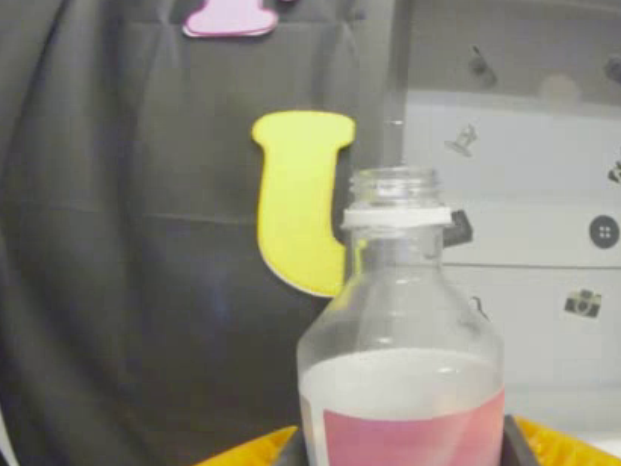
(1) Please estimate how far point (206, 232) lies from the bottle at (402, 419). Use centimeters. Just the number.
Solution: 71.7
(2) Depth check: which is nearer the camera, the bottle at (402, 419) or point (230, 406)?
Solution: bottle at (402, 419)
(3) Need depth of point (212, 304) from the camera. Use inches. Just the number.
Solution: 31.0
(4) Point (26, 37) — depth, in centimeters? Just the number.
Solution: 84.1
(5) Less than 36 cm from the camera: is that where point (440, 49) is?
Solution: no
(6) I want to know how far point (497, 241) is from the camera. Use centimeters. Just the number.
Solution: 49.4
